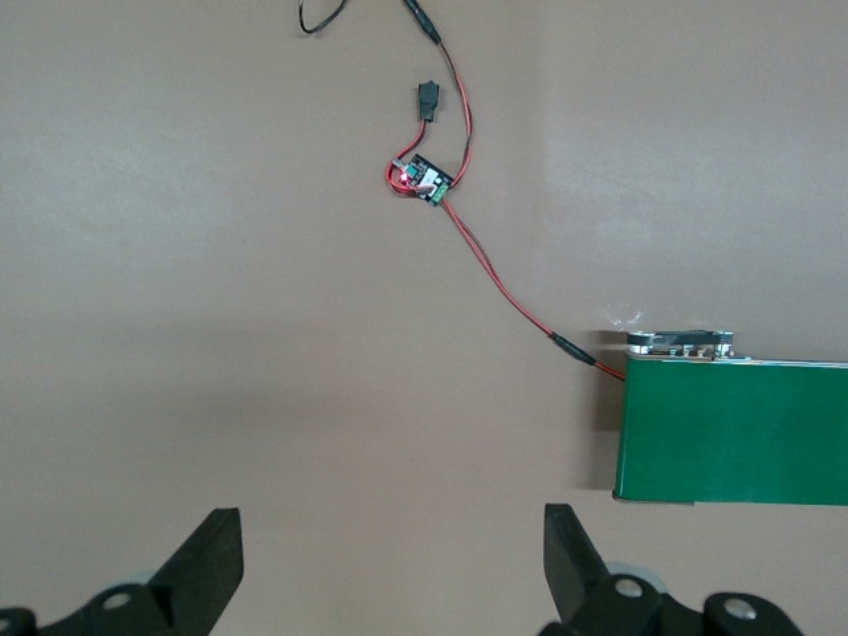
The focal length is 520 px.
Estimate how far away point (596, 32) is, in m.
0.533
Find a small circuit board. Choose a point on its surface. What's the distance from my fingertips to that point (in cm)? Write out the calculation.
Where the fingertips would meet: pixel (395, 517), depth ≈ 16.4 cm
Small circuit board: pixel (422, 175), depth ≈ 54.1 cm
Forward = object depth − fingertip depth = 54.1 − 16.4 = 37.7 cm
Right of the fingertips ≈ 0.4 cm
Down from the fingertips ≈ -21.8 cm
Distance = √(forward² + right² + down²) = √(37.7² + 0.4² + (-21.8)²) = 43.6 cm
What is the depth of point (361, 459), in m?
0.594
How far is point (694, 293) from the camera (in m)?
0.571
